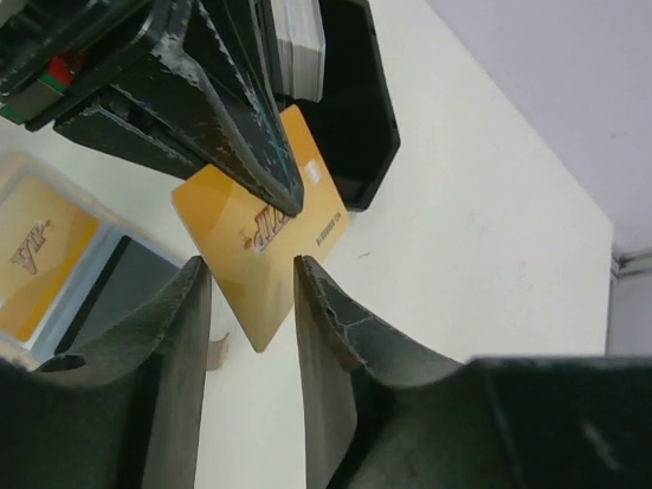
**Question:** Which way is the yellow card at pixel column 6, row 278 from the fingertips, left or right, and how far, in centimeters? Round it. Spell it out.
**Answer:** fourteen centimetres to the left

